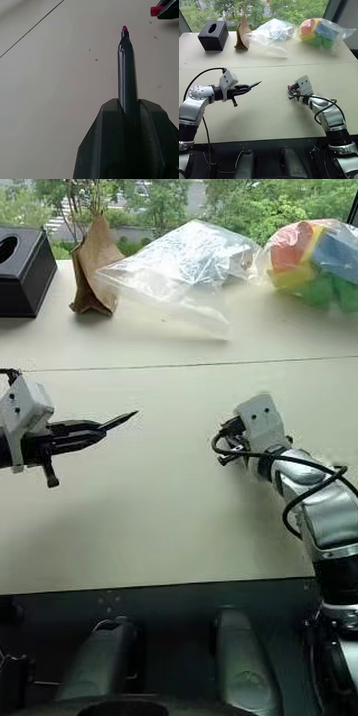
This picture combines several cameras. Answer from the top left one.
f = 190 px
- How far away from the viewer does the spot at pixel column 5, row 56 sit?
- 25.0 centimetres
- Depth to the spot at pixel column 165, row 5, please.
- 23.2 centimetres
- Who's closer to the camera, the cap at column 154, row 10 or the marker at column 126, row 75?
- the marker
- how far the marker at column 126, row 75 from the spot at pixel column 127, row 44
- 2.0 centimetres
